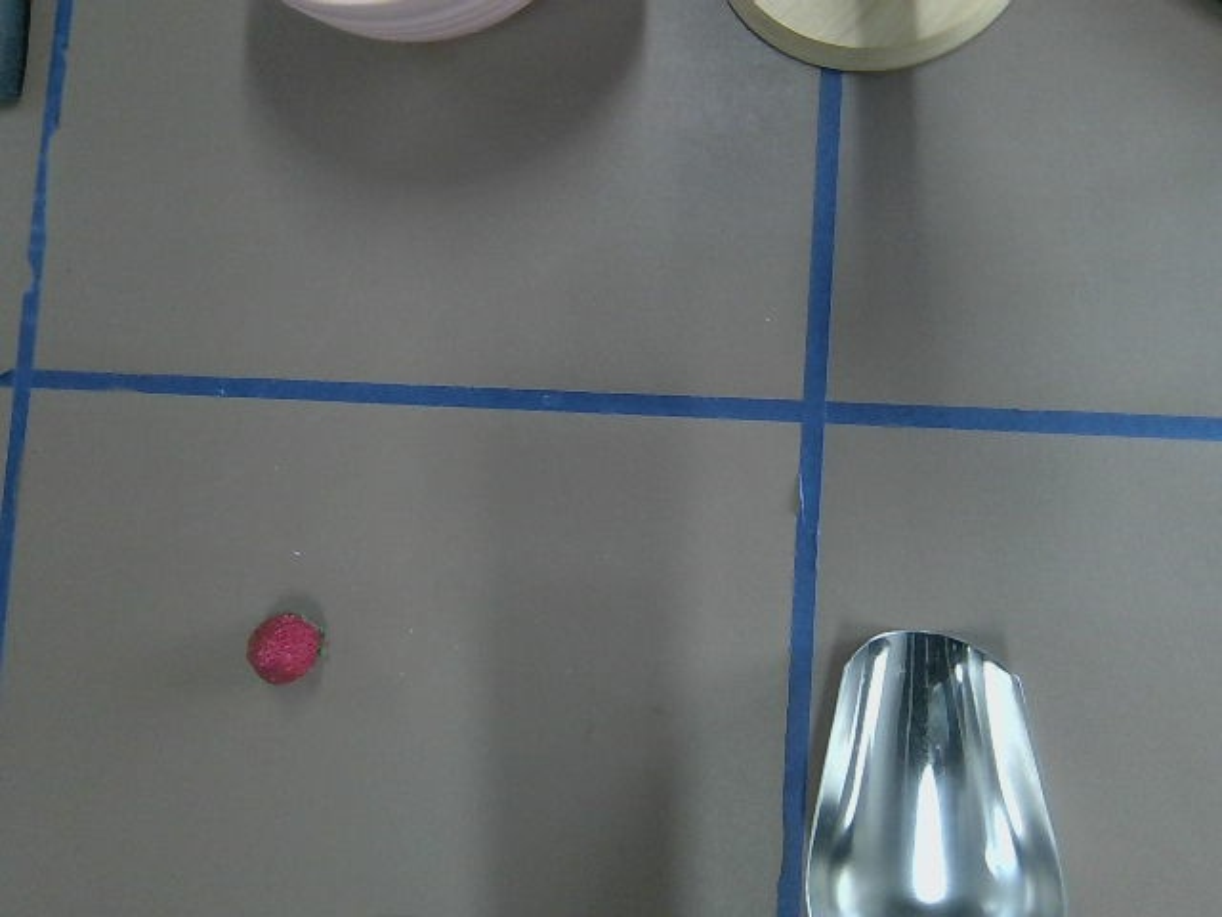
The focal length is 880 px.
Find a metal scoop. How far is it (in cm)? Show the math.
Location: (930, 812)
Endpoints: (823, 774), (1037, 774)
Size in the image = 1037 - 823 = 214 px
Physical size ~ 8.5 cm
Depth = focal length * physical size / size in the image = 880 * 8.5 / 214 = 35.0 cm
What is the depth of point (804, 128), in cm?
40.5
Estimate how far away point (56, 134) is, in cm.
46.1
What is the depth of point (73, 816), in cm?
43.5
